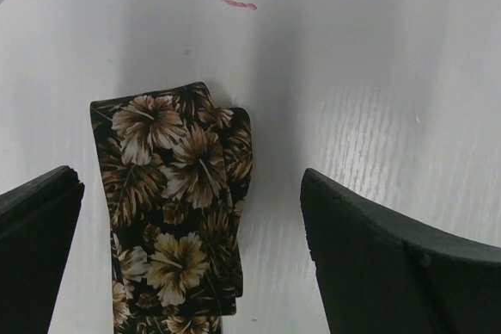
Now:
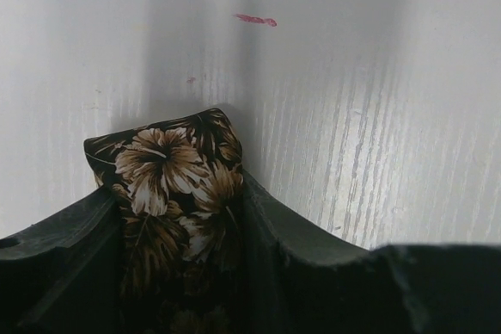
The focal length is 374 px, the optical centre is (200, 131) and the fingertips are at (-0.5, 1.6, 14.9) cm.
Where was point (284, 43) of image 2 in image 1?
[262, 24]
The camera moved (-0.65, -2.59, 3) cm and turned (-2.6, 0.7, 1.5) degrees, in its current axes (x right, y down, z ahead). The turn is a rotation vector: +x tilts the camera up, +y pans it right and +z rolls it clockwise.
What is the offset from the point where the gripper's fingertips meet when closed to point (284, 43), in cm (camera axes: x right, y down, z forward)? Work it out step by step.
Match in image 1: (262, 24)
Lens distortion: small
Corrected for the turn = (262, 24) rotated by (2.6, -0.7, -1.5) degrees = (255, 4)
Disparity in y = 4 − 43 = -39 px
Pixels from centre = 4 − 131 = -127 px
Depth = (focal length × move down − pixels from centre × move ahead) ÷ disparity = (374 × (-2.59) − (-127) × 3) ÷ (-39) = (-968.66 − (-381)) ÷ (-39) = -587.66 ÷ (-39) = 15.1 cm
Right of the camera = (x − centre x) × depth ÷ focal length = (284 − 200) × 15.1 ÷ 374 = 3.4 cm
Down from the camera = (y − centre y) × depth ÷ focal length = (43 − 131) × 15.1 ÷ 374 = -3.6 cm
From the fingertips = (right, down, depth) − fingertips = (3.4, -3.6, 15.1) − (-0.5, 1.6, 14.9) = (3.9, -5.2, 0.2) cm
Would the fingertips close on that exact spot? no
